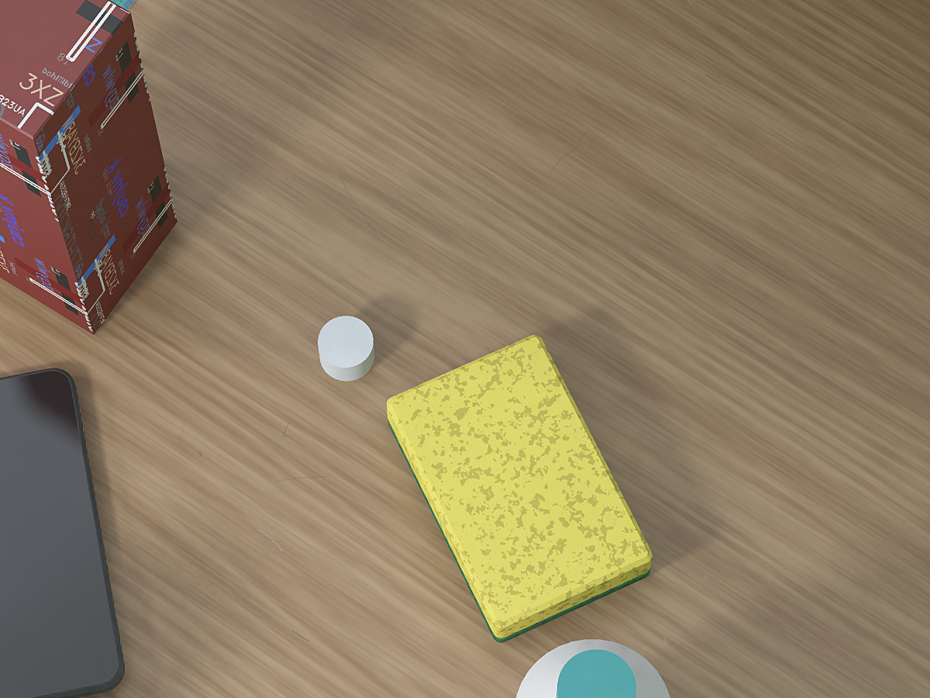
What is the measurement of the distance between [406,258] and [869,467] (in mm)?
224

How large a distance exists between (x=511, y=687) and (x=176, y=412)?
0.191 m

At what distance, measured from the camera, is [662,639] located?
135.9 cm

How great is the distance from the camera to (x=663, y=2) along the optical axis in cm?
146.9

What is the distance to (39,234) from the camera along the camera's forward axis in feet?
4.353

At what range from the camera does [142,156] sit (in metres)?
1.343

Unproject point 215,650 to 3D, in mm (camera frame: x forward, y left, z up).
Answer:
(1358, 106, -128)

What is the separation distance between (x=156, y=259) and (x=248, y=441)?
0.316 feet

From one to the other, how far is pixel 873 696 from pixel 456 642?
0.583 ft

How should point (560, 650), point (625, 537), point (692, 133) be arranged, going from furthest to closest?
1. point (692, 133)
2. point (625, 537)
3. point (560, 650)

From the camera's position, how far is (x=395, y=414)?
1370mm

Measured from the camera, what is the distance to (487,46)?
1.462 metres

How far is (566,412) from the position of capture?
4.494ft

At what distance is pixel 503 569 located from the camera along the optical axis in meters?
1.344

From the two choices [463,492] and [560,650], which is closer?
[560,650]

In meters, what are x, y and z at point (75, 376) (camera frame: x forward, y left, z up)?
(1.404, 0.171, -0.012)

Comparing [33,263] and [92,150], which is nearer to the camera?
[92,150]
